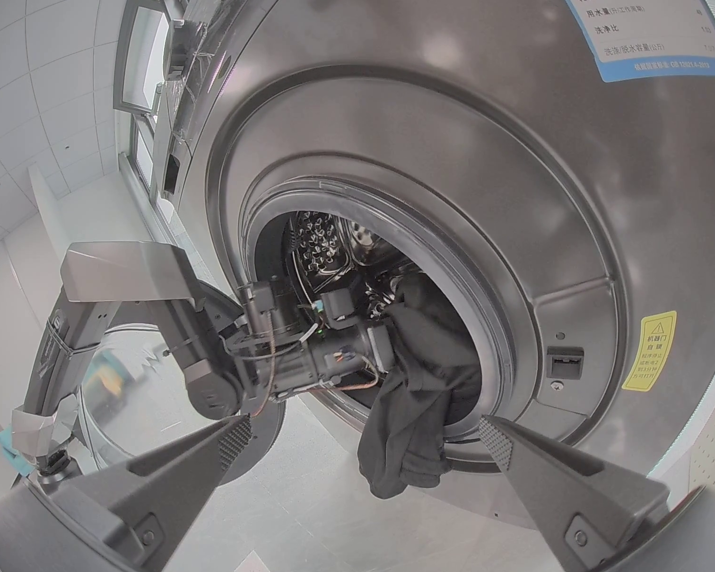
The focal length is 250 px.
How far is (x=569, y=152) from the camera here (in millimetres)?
66

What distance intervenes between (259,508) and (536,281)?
0.839m

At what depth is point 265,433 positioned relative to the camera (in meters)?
0.393

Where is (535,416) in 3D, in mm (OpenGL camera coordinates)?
(135, -99, -147)

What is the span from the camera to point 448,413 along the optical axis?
0.240m

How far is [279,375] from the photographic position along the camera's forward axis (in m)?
0.235

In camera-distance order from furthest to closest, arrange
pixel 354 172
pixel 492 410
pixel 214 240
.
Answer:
pixel 214 240, pixel 492 410, pixel 354 172

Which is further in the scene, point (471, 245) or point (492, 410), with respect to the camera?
point (492, 410)

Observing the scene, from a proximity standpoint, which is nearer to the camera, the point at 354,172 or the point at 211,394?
the point at 354,172

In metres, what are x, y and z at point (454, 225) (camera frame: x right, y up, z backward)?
(0.050, 0.032, -0.120)

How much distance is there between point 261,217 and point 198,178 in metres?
0.118

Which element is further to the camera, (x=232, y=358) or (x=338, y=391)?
(x=338, y=391)

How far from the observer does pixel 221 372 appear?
21.4 cm

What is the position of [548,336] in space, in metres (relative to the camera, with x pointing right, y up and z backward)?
(0.107, -0.028, -0.114)

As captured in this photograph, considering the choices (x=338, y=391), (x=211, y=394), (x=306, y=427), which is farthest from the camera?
(x=306, y=427)

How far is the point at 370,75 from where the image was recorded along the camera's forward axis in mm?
93

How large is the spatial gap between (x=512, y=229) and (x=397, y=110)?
3.03 inches

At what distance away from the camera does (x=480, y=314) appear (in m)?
0.131

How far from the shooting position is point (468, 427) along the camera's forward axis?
0.199 metres

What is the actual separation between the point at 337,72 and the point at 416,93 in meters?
0.044

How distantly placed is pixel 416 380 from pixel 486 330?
0.117 metres

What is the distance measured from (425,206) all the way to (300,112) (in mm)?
96

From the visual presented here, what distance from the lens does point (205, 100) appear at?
158 mm
